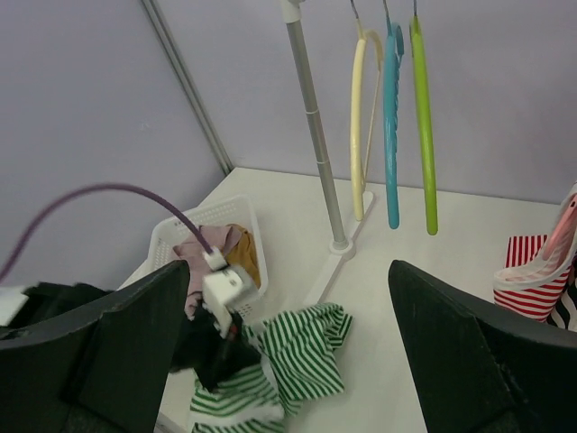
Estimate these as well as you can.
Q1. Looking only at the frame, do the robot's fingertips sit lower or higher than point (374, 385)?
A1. higher

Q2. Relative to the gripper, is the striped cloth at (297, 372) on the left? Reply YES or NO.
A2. NO

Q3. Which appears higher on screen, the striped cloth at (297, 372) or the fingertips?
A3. the fingertips

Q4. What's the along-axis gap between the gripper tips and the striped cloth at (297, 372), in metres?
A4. 0.081m

